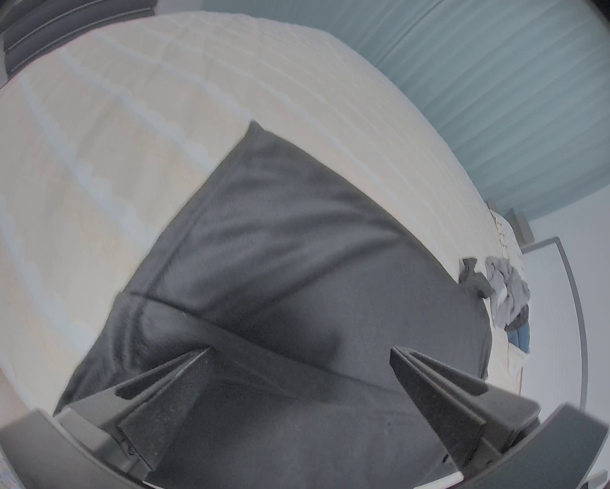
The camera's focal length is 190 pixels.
Order the point at (429, 377) and the point at (372, 410) by distance to the camera: which is closest?
Answer: point at (429, 377)
Order the point at (397, 260) and the point at (448, 239) by distance to the camera: which is closest?
Answer: point at (397, 260)
Along the viewing direction, how far away is the point at (248, 279) (centimetres)? No need to be exact. Leave out the unit.
Answer: 12
How far would I have to move to get from the point at (248, 279) to the point at (448, 239) in a straight line (centimetres)? No need to be exact. Leave out the unit.
Answer: 39
The point at (322, 396) closer than 5 centimetres to the lens?
Answer: No.
Estimate depth: the point at (268, 400). In centimetres, please. No need to be exact. Leave out the unit.
Answer: 9
